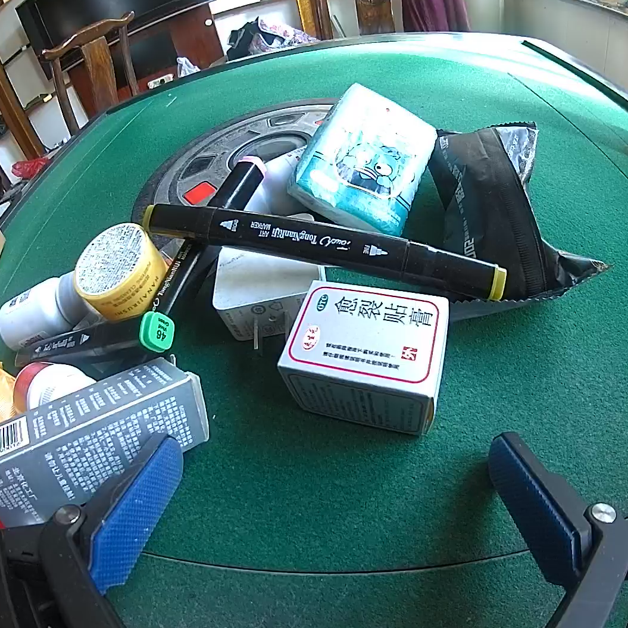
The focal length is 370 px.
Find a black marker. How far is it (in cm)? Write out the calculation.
Location: (310, 241)
Endpoints: (321, 263), (329, 224)
Size in the image = √((329 - 321)² + (263 - 224)²) = 40 px
Actual size ≈ 1.4 cm
Distance = focal length · actual size / size in the image = 370 · 1.4 / 40 = 12.9 cm
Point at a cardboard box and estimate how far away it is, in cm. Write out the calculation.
Location: (363, 353)
Endpoints: (286, 342), (441, 367)
Size in the image = √((441 - 286)² + (367 - 342)²) = 157 px
Actual size ≈ 4.5 cm
Distance = focal length · actual size / size in the image = 370 · 4.5 / 157 = 10.6 cm
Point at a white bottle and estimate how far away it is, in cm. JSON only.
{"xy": [49, 308], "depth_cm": 15.8}
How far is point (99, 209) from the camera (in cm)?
26.7
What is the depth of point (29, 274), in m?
0.236
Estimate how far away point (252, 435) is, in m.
0.130
